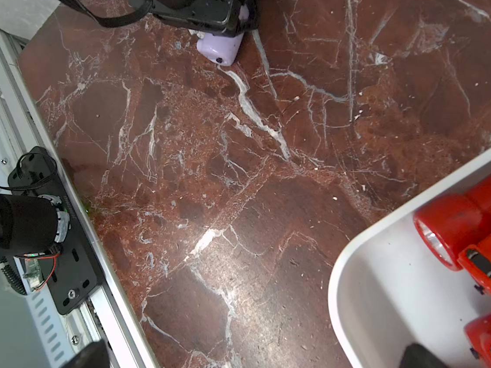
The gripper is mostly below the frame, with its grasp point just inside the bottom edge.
- If the end effector travels 45 mm straight along where it's pointed, does it stop short of the white storage tub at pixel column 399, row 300?
- Yep.
- How far apart sideways are the gripper tips and the white storage tub, and in what direction?
- About 119 mm to the right.
